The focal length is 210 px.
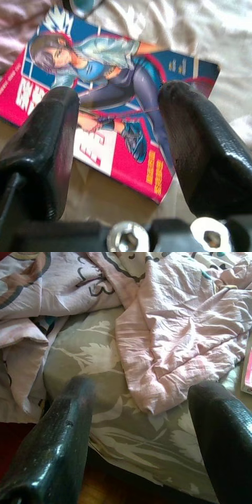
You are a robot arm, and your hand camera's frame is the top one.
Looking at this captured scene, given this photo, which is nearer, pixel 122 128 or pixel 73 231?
pixel 73 231

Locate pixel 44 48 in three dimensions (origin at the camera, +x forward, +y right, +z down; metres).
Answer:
(0.241, -0.096, -0.092)

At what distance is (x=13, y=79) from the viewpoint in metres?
0.226

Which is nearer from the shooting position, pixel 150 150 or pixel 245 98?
pixel 150 150

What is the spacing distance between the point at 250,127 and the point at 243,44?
0.371 feet

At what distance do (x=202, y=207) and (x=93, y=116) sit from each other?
160 millimetres

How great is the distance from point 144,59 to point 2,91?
0.526 feet

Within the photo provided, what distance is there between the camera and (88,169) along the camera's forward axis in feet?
0.688

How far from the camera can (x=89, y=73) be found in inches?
9.11

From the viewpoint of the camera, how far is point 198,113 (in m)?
0.067

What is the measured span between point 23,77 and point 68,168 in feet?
0.628

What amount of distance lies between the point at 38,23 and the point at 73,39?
0.168 feet

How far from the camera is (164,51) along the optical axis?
23.3cm

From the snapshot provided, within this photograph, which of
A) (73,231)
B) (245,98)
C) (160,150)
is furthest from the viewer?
(245,98)

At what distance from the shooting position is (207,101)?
0.073 meters

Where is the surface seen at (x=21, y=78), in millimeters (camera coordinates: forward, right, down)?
(227, -117, -53)

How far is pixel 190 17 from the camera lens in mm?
282

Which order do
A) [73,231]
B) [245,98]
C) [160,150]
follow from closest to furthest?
[73,231]
[160,150]
[245,98]

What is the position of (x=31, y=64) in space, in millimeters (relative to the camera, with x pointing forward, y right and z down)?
(232, -109, -70)

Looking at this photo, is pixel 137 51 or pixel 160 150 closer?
pixel 160 150

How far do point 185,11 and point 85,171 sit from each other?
248mm

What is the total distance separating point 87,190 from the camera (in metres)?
0.208

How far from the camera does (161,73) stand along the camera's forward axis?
8.85 inches
